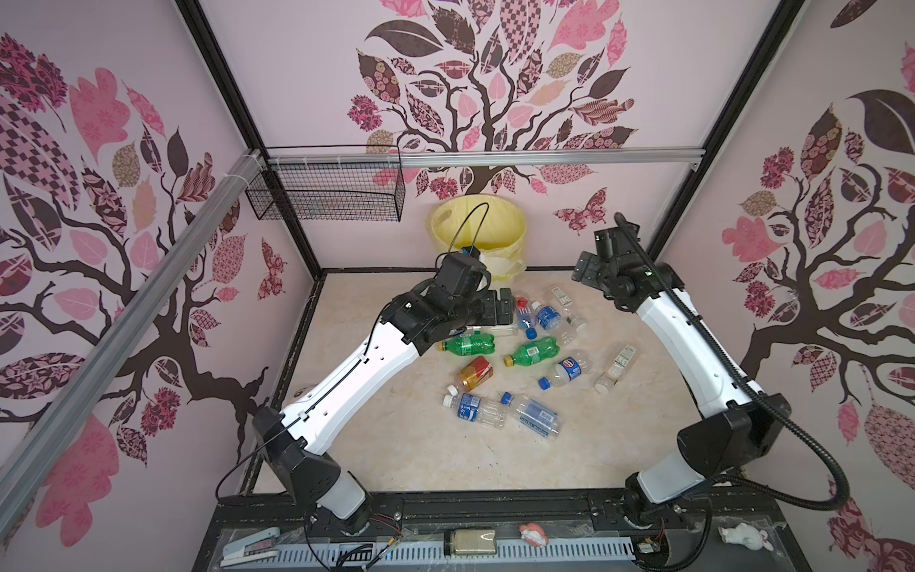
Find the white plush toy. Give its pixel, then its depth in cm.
(746, 536), 70.5 cm
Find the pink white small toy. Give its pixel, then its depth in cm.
(533, 533), 68.4 cm
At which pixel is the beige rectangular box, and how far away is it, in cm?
(465, 542), 69.0 cm
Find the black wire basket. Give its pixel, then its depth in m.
(360, 176), 0.943 m
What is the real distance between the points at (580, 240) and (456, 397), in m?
0.69
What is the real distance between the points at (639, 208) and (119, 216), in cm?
126.9
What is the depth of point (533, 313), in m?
1.06
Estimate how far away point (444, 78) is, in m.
0.81
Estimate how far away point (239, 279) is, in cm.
84.9
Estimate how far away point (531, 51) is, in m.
0.77
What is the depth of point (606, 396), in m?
0.93
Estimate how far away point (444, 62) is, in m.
0.78
